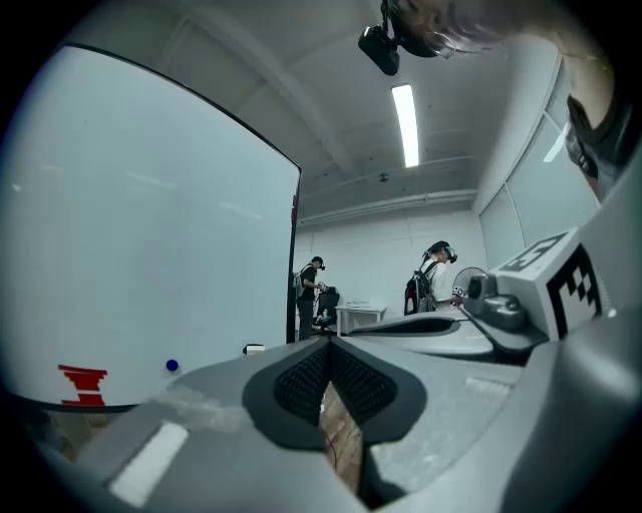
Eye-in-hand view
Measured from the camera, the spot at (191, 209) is 0.32 m away.
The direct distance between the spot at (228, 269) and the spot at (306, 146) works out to 2.79 m.
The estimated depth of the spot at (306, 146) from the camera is 2.35 m.
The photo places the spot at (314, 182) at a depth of 3.16 m.
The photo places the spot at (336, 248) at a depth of 3.36 m.
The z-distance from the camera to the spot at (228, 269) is 0.42 m.
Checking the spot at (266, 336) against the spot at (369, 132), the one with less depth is the spot at (266, 336).
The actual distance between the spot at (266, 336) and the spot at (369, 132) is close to 2.88 m.
